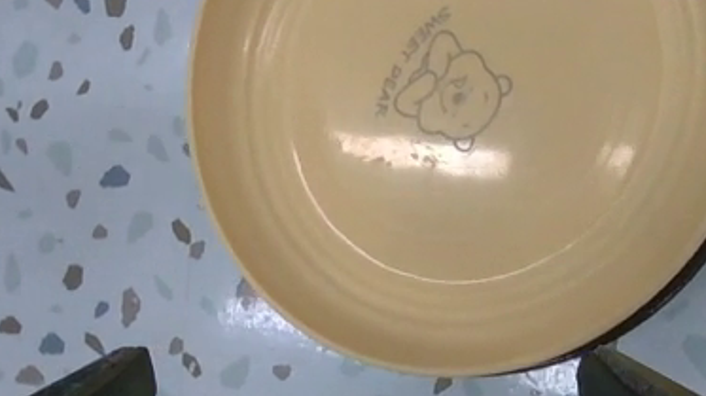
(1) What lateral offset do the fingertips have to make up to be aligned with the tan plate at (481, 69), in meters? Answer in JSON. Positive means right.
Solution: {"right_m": 0.041}
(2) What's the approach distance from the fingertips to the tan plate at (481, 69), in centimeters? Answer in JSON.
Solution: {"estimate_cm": 13.9}
